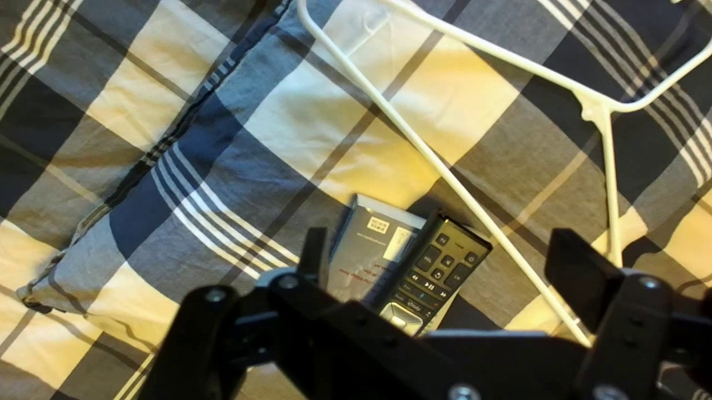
Note to self: check how much farther the point at (260,18) is from the camera than the point at (662,138).
1: 35.6 centimeters
2: 9.2 centimeters
3: 69.9 centimeters
4: 18.1 centimeters
Answer: 2
camera to the point at (123,171) distance pls
1: 46.4 centimeters
2: 84.3 centimeters
3: 25.5 centimeters
4: 14.0 centimeters
Answer: 1
What's the range from the camera to the point at (285,74)?
1: 20.3 centimeters
2: 33.3 centimeters
3: 89.7 centimeters
4: 54.6 centimeters
Answer: 2
